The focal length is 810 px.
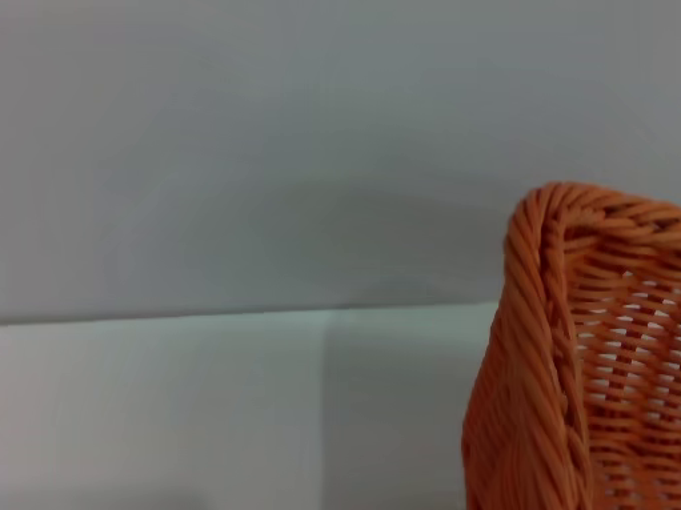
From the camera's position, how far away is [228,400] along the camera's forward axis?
11.62 inches

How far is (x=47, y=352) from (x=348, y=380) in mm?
111

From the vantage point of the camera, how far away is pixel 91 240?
0.866 feet

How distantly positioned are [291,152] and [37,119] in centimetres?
7.5

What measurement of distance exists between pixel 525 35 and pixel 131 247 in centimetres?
14.3

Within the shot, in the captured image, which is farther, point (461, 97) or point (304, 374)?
point (304, 374)

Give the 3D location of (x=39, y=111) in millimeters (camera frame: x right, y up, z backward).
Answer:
(-79, 38, -213)

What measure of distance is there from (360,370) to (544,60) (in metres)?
0.139

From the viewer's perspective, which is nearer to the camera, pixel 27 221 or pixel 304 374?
pixel 27 221

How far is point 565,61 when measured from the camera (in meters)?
0.254

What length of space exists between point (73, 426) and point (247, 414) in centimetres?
5.9

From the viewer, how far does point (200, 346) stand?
0.306 metres

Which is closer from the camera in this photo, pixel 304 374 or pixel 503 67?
pixel 503 67

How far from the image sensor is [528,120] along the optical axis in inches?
10.74

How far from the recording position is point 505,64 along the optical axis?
0.814 ft

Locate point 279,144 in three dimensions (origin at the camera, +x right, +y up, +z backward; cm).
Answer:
(-1.9, 3.4, -24.9)

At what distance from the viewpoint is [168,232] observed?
0.891 ft

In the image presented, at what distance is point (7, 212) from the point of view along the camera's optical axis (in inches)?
9.55

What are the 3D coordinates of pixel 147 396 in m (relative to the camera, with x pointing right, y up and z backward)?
(-0.067, -0.049, -0.286)

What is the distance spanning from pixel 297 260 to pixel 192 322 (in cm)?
4.7

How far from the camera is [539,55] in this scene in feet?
0.815
